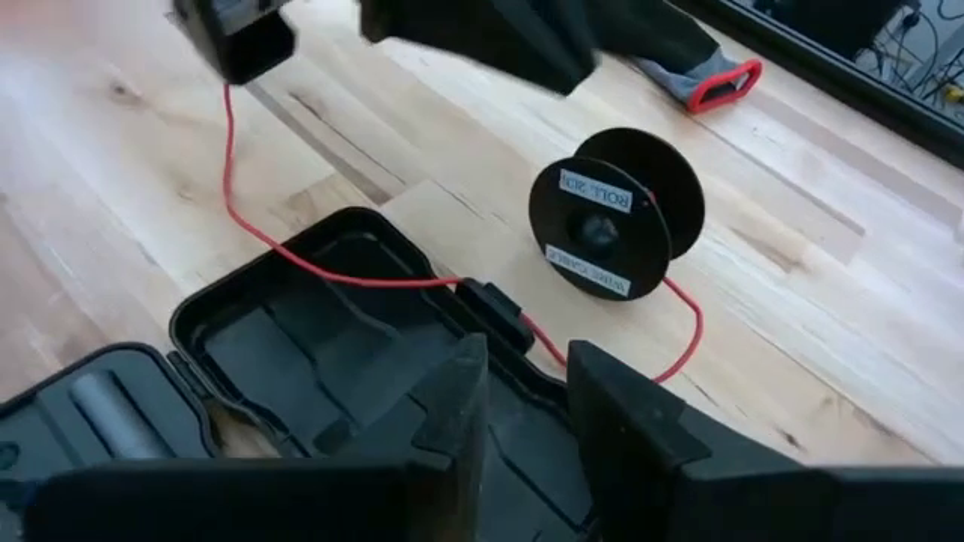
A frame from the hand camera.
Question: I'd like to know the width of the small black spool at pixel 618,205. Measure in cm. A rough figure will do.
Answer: 7 cm

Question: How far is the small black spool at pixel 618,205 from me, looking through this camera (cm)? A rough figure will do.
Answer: 19 cm

